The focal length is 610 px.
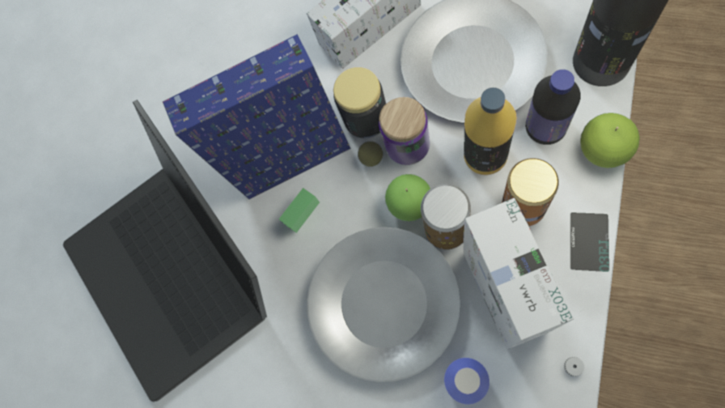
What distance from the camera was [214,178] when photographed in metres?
1.00

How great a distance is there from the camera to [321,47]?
1.04 m

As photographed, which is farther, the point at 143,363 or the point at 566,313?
the point at 143,363

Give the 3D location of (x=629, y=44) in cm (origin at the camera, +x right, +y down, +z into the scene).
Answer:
(36.2, -21.6, 82.9)

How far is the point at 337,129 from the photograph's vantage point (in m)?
0.90

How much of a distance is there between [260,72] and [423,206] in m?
0.27

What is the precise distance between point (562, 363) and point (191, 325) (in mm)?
543

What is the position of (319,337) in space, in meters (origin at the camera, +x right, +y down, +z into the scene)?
(-0.062, 0.193, 0.882)

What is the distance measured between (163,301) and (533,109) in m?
0.62

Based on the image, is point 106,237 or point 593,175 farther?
point 106,237

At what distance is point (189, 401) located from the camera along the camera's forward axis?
0.91 m

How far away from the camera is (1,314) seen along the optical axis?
989mm

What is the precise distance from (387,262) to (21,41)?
0.81m

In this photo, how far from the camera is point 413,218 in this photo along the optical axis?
0.89 meters

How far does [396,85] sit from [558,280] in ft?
1.31

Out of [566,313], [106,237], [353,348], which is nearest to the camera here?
[566,313]

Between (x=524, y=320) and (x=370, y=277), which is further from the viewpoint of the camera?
(x=370, y=277)

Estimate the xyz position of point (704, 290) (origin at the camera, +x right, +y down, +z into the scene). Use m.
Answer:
(0.937, 0.236, 1.675)

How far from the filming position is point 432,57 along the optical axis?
1.00 metres

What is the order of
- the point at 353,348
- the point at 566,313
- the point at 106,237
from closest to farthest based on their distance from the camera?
the point at 566,313 → the point at 353,348 → the point at 106,237

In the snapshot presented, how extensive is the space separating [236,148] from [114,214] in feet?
1.02

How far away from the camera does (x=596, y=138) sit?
0.86 m

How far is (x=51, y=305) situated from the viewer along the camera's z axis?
0.98m
